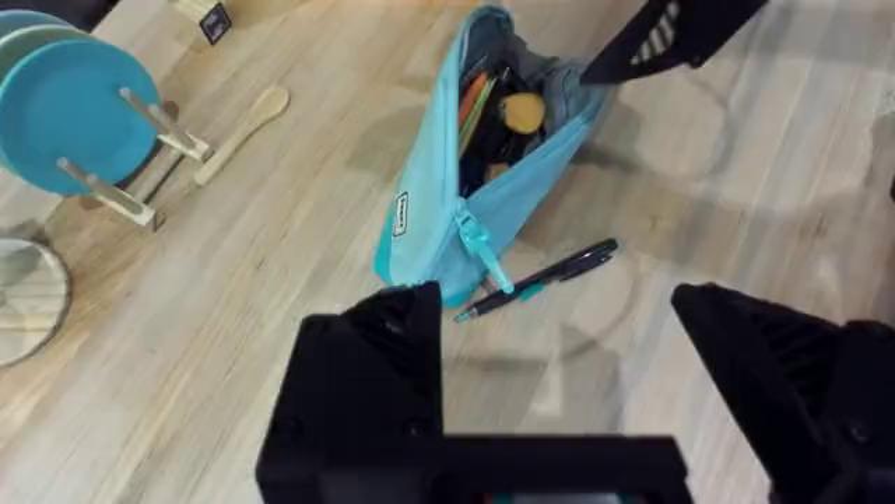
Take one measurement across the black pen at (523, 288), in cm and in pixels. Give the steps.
Physical size ≈ 14.4 cm
Endpoints: (454, 320), (617, 246)
Size in pixels = √((617 − 454)² + (320 − 246)²) = 179 px
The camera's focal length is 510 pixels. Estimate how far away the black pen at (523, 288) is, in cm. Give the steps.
Depth = focal length × physical size ÷ size in pixels = 510 × 14.4 ÷ 179 = 41.0 cm
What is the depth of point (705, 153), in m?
0.446
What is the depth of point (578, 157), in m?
0.442
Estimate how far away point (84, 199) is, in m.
0.422
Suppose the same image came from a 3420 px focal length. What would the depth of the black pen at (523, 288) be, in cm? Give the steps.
Depth = focal length × physical size ÷ size in pixels = 3420 × 14.4 ÷ 179 = 275.1 cm
